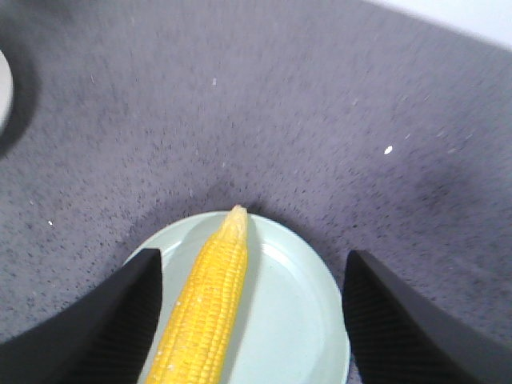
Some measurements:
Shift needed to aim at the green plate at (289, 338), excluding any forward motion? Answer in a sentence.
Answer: I'd say 2.8 centimeters right and 15.1 centimeters down.
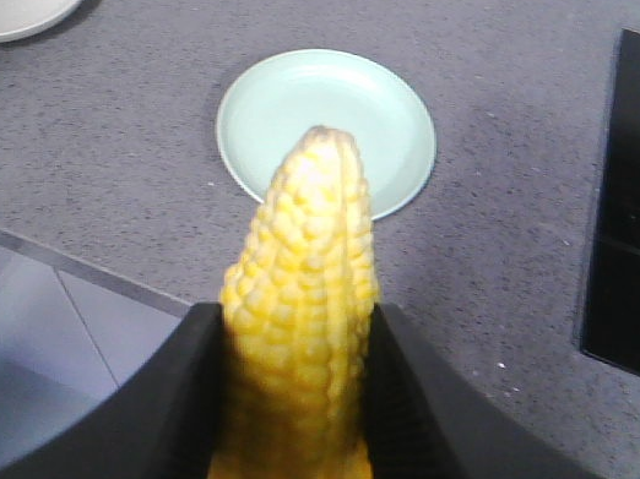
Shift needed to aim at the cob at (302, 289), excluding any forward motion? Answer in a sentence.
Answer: I'd say 0.1 centimeters right and 1.9 centimeters up.
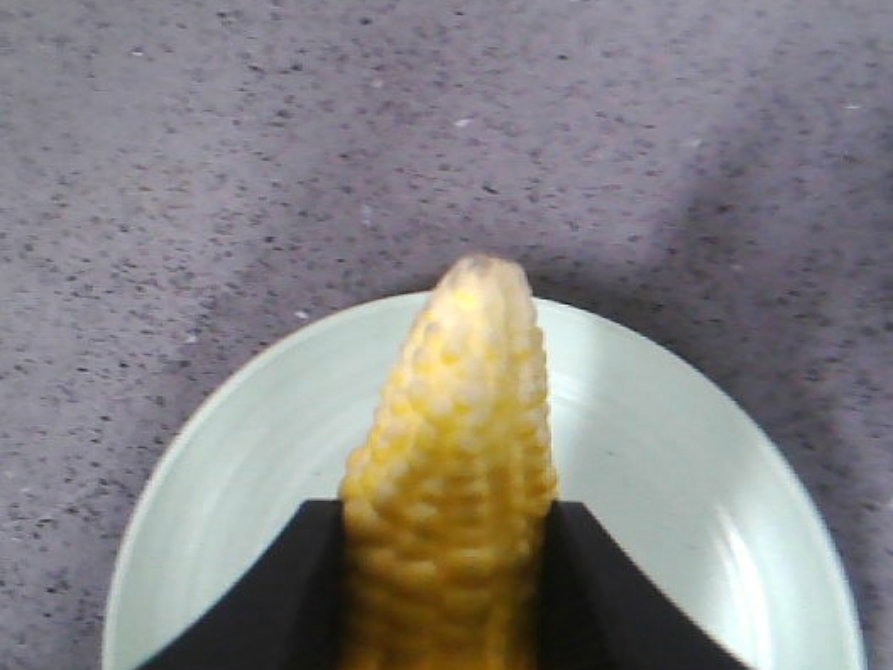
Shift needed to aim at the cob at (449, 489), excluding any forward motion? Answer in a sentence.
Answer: I'd say 0.0 centimeters right and 1.9 centimeters up.
